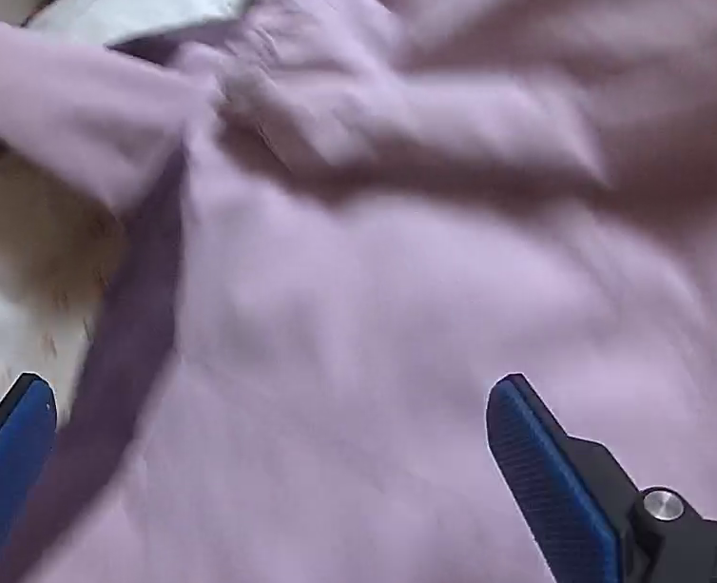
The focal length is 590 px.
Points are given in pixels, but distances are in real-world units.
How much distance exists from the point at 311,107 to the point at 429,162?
5.9 cm

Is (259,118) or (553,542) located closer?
(553,542)

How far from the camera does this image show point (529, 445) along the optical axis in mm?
98

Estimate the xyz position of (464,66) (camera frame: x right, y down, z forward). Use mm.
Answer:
(36, -72, 182)

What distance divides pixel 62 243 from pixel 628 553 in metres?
0.349

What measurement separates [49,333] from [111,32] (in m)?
0.245

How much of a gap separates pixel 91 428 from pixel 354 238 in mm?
137

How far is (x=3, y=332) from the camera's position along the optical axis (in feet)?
1.039

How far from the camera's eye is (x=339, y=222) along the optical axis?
0.189 metres

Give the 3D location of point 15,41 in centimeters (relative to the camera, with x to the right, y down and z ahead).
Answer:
(-19.3, -14.0, 27.5)

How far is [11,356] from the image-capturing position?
0.312 meters

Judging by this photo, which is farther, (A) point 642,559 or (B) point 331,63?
(B) point 331,63

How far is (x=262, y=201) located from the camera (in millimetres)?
209

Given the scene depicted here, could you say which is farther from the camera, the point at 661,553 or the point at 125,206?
the point at 125,206

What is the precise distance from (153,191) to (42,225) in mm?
130

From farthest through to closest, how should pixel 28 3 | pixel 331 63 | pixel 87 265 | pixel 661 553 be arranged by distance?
pixel 28 3 → pixel 87 265 → pixel 331 63 → pixel 661 553

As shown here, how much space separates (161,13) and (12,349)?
0.916 feet

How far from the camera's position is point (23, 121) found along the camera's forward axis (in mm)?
265

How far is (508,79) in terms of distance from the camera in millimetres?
168

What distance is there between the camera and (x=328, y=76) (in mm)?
215

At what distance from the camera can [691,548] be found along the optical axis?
0.067m

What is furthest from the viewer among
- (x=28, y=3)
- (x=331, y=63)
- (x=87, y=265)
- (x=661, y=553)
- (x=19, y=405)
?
(x=28, y=3)

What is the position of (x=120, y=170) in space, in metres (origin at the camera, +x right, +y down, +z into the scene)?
(-0.114, -0.057, 0.265)
